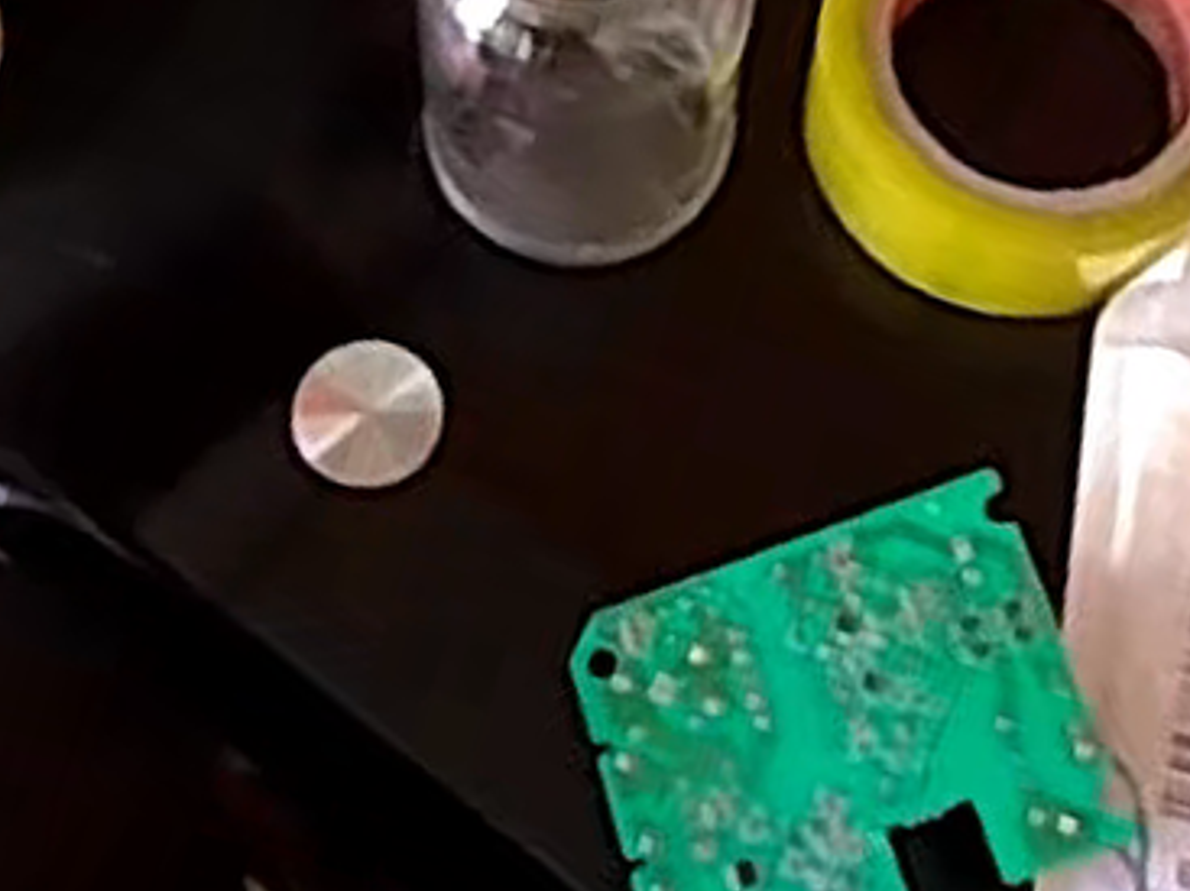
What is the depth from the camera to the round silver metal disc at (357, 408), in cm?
55.5
